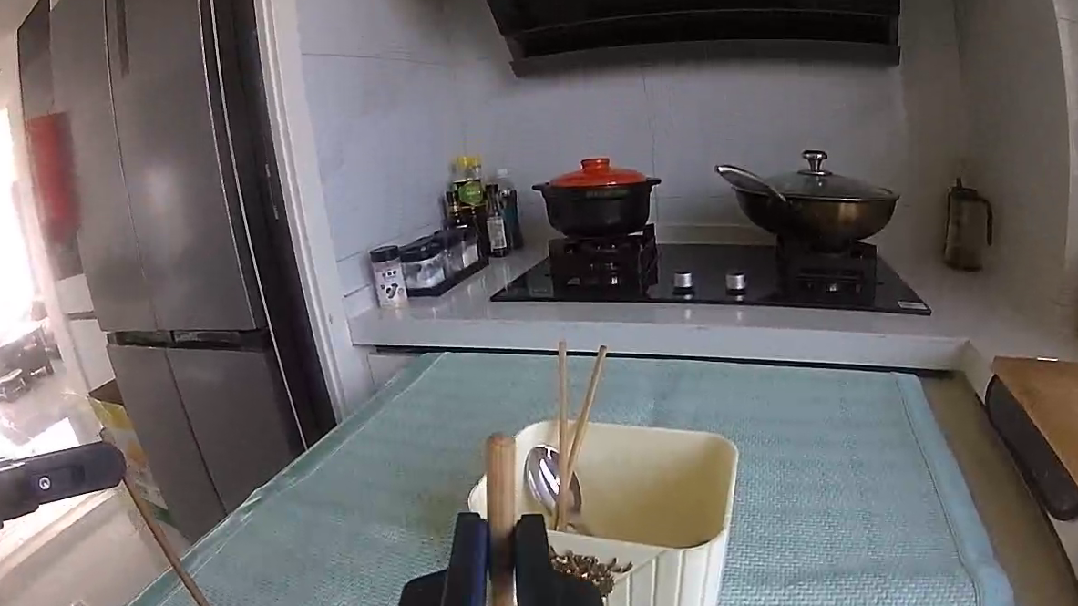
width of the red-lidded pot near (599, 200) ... 8 inches
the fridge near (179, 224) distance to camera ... 41 inches
